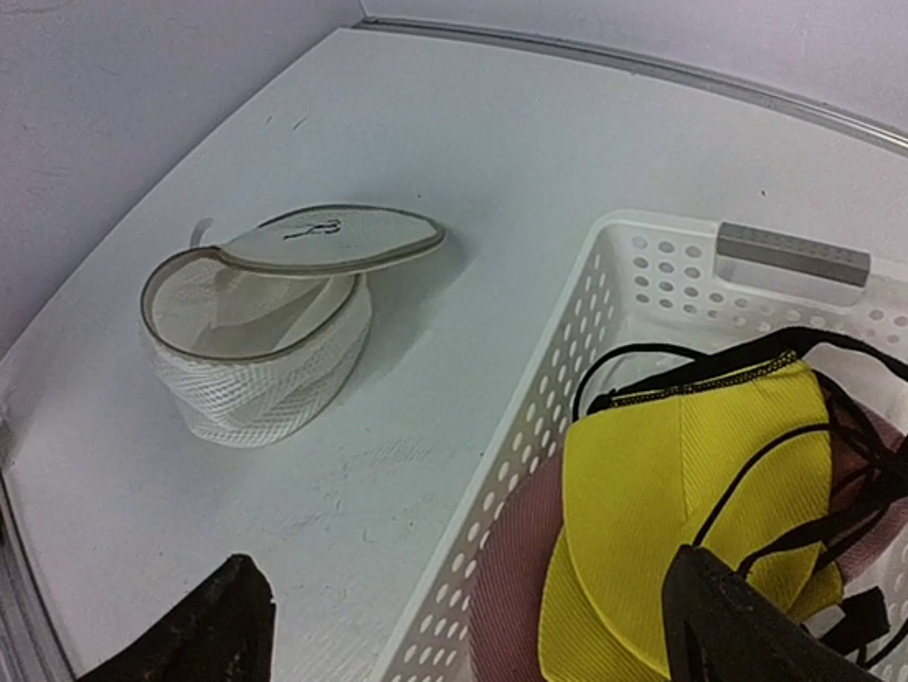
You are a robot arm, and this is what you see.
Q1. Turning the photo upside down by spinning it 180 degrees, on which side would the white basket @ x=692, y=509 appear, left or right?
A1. left

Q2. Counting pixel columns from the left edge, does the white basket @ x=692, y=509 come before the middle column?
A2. no

